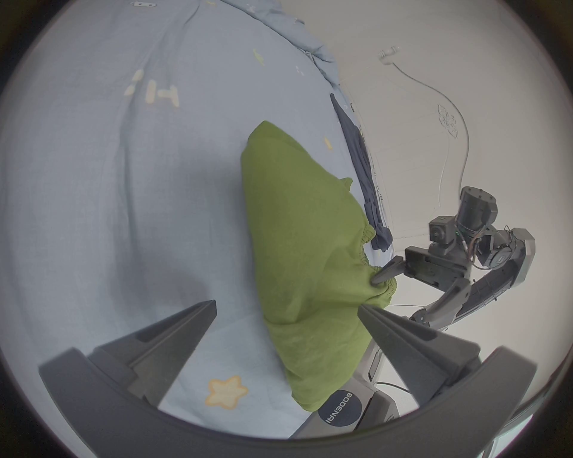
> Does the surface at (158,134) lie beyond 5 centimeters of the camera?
yep
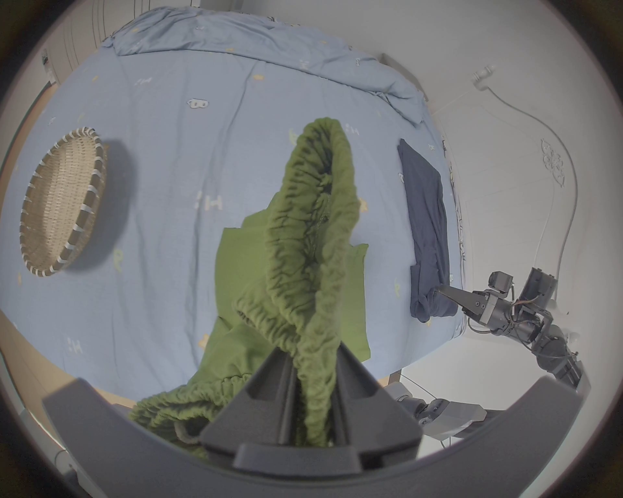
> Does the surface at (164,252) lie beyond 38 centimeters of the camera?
nope
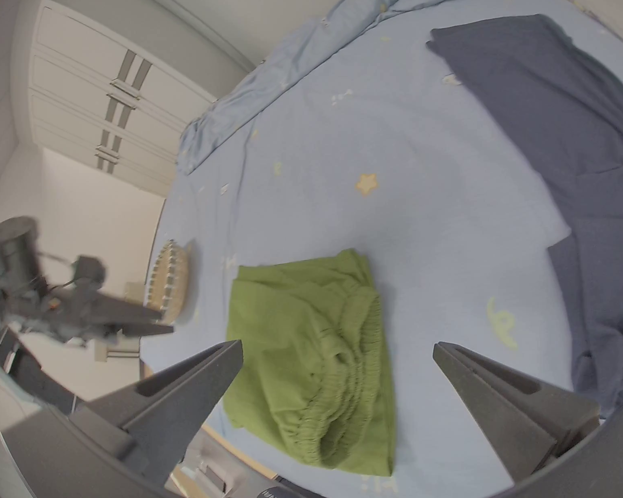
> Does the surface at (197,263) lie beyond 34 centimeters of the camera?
yep
